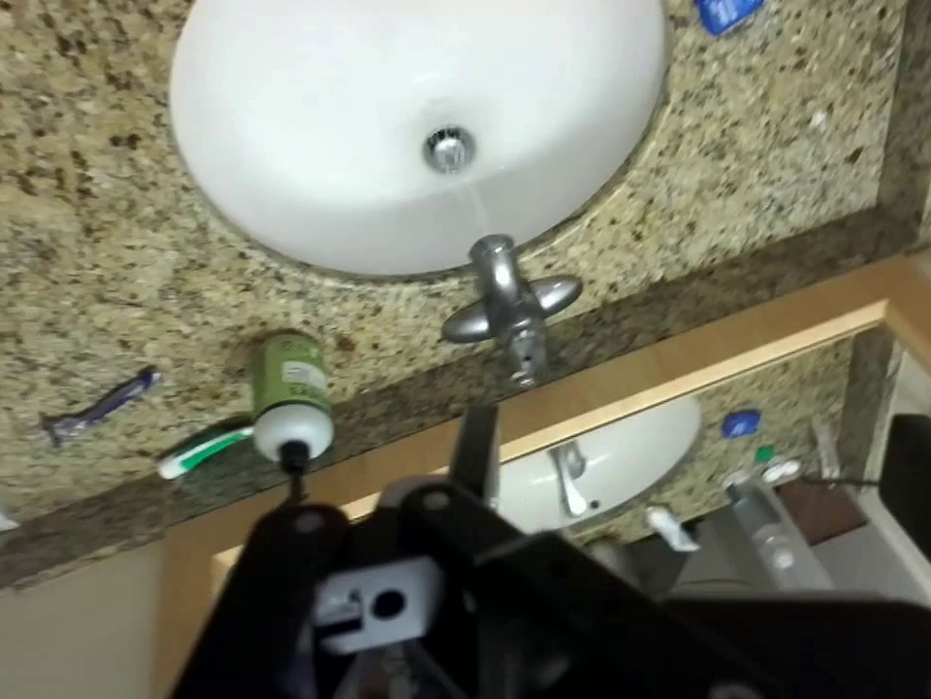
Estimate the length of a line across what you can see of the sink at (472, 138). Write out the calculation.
Physical span ≈ 39.7 cm
Endpoints: (175, 138), (642, 138)
Apparent span = 642 − 175 = 467 px
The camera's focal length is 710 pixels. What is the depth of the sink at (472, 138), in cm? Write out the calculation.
Depth = focal length × physical span ÷ apparent span = 710 × 39.7 ÷ 467 = 60.4 cm
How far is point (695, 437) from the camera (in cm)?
107.3
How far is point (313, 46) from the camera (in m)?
0.534
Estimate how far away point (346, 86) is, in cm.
56.5
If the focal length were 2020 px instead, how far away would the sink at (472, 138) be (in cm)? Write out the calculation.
Depth = focal length × physical span ÷ apparent span = 2020 × 39.7 ÷ 467 = 171.7 cm
